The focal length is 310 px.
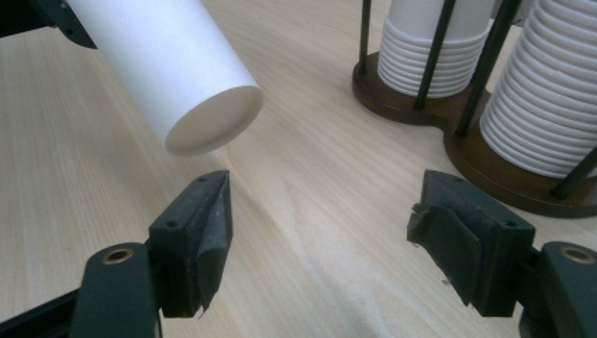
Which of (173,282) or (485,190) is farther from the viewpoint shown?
(485,190)

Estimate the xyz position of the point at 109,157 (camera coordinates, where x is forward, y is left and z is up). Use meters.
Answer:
(0.227, 0.141, 0.009)

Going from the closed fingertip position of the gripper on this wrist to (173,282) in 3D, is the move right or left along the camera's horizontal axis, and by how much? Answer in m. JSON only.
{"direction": "left", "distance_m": 0.036}

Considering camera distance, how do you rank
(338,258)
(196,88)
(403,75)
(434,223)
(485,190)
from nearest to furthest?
(434,223) < (196,88) < (338,258) < (485,190) < (403,75)

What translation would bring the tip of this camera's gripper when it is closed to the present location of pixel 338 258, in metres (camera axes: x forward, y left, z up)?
(0.051, -0.013, -0.041)

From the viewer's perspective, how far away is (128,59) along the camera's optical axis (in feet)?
0.426

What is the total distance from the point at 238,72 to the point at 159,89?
0.034 m

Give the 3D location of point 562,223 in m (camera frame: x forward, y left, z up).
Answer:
(0.170, -0.148, -0.030)

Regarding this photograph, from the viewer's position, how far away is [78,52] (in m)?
0.348

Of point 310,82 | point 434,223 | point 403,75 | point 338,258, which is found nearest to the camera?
point 434,223

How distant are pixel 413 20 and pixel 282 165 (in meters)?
0.133

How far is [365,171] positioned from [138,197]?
0.150m

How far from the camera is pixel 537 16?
15.4cm

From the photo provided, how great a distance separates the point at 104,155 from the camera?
228 mm

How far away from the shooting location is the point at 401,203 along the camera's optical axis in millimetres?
185

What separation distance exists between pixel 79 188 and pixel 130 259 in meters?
0.187

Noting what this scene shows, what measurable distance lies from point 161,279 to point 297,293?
0.322 feet

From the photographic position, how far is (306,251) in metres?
0.167

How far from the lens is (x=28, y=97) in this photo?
11.33 inches

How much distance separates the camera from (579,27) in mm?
135

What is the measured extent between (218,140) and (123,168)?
103mm

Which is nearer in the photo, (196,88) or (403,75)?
(196,88)

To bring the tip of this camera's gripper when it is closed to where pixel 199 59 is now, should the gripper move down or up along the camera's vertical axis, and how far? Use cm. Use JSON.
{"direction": "up", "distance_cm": 5.2}

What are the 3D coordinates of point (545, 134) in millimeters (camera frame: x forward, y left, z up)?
(164, -134, 19)

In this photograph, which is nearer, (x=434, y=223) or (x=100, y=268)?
(x=100, y=268)

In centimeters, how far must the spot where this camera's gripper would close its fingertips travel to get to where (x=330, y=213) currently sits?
7.4

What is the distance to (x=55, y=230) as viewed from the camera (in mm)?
185
